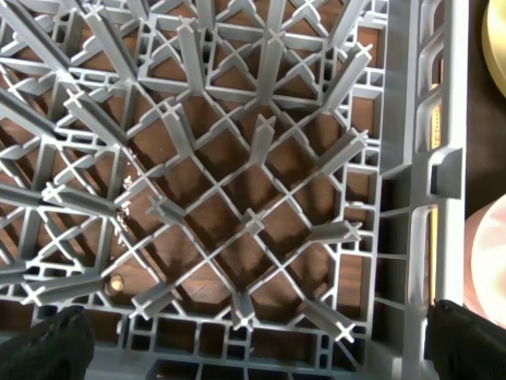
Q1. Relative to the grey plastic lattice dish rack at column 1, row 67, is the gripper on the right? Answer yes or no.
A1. Yes

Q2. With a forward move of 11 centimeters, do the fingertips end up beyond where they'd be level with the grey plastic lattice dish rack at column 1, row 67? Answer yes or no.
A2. No

